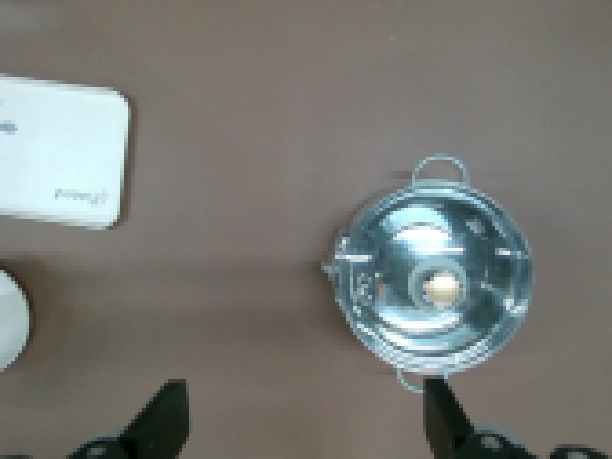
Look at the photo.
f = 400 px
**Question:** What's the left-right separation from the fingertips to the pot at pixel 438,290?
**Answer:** Right: 13.2 cm.

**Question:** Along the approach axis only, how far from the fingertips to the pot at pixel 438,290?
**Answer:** About 28.0 cm.

